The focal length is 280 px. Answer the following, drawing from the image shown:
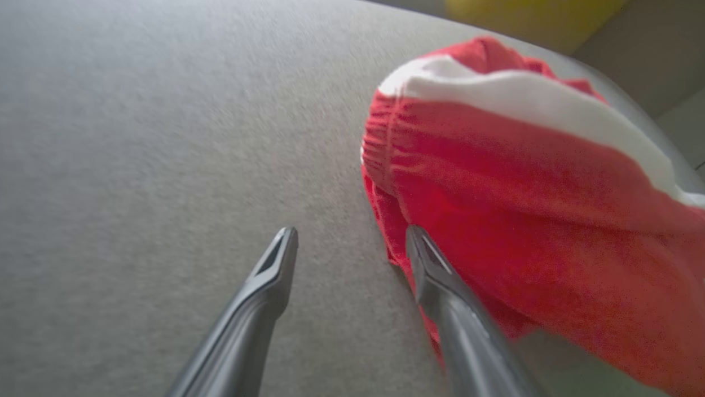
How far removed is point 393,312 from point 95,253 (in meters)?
0.11

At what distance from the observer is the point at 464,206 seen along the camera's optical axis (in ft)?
0.33

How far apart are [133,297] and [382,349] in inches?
3.55

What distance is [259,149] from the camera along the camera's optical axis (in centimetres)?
13.1

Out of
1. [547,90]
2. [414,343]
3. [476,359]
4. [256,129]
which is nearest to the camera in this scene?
[476,359]

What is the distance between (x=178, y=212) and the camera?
0.10 meters

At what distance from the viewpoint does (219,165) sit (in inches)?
4.73

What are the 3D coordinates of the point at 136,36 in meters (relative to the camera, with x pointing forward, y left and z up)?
(0.145, 0.116, 0.087)

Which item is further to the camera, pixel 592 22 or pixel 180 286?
pixel 592 22

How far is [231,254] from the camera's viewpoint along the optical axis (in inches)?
4.08

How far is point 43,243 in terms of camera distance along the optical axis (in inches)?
3.36

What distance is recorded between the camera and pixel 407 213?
10.9 cm

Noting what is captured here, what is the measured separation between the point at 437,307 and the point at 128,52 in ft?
0.60

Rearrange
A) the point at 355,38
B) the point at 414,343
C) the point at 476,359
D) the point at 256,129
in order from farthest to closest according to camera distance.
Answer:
the point at 355,38
the point at 256,129
the point at 414,343
the point at 476,359

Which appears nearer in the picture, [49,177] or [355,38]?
[49,177]

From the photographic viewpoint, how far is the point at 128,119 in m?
0.12

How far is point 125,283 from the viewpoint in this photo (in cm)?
8.8

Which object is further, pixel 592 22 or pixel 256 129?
pixel 592 22

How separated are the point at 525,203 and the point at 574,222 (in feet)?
0.06

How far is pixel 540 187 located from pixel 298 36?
6.95 inches

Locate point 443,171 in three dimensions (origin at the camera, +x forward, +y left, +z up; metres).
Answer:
(0.096, -0.031, 0.009)

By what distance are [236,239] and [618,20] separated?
2.718 feet

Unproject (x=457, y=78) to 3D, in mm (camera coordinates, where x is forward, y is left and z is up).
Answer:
(87, -33, 37)
